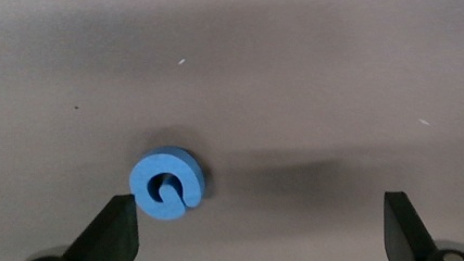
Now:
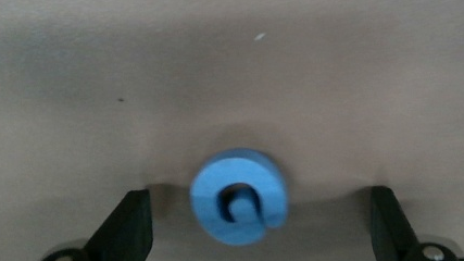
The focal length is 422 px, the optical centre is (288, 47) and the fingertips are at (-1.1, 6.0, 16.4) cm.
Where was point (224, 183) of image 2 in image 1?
[154, 173]
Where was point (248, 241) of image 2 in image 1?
[173, 217]
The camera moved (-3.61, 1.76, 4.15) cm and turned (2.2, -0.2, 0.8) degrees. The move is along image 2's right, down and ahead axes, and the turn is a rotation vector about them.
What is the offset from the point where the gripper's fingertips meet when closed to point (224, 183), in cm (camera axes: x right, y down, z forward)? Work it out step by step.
Same point in image 1: (154, 173)
Lens distortion: small
Without the rotation = (154, 173) rotated by (-2.2, 0.2, -0.8) degrees = (156, 193)
Disparity in x = 156 − 224 = -68 px
Pixels from centre = 156 − 288 = -132 px
Depth = (focal length × move right − pixels from centre × move ahead) / disparity = (422 × (-3.61) − (-132) × 4.15) / (-68) = (-1523.42 − (-547.8)) / (-68) = -975.62 / (-68) = 14.3 cm
Right of the camera = (x − centre x) × depth / focal length = (224 − 288) × 14.3 / 422 = -2.2 cm
Down from the camera = (y − centre y) × depth / focal length = (183 − 47) × 14.3 / 422 = 4.6 cm
From the fingertips = (right, down, depth) − fingertips = (-2.2, 4.6, 14.3) − (-1.1, 6.0, 16.4) = (-1.1, -1.4, -2.1) cm
Between the fingers? maybe
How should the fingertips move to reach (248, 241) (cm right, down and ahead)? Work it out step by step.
Same point in image 1: (173, 217)
Lens distortion: small
Without the rotation = (173, 217) rotated by (-2.2, 0.2, -0.8) degrees = (175, 238)
Disparity in x = 175 − 248 = -73 px
Pixels from centre = 175 − 288 = -113 px
Depth = (focal length × move right − pixels from centre × move ahead) / disparity = (422 × (-3.61) − (-113) × 4.15) / (-73) = (-1523.42 − (-468.95)) / (-73) = -1054.47 / (-73) = 14.4 cm
Right of the camera = (x − centre x) × depth / focal length = (248 − 288) × 14.4 / 422 = -1.4 cm
Down from the camera = (y − centre y) × depth / focal length = (241 − 47) × 14.4 / 422 = 6.6 cm
From the fingertips = (right, down, depth) − fingertips = (-1.4, 6.6, 14.4) − (-1.1, 6.0, 16.4) = (-0.3, 0.6, -2.0) cm
Between the fingers? yes
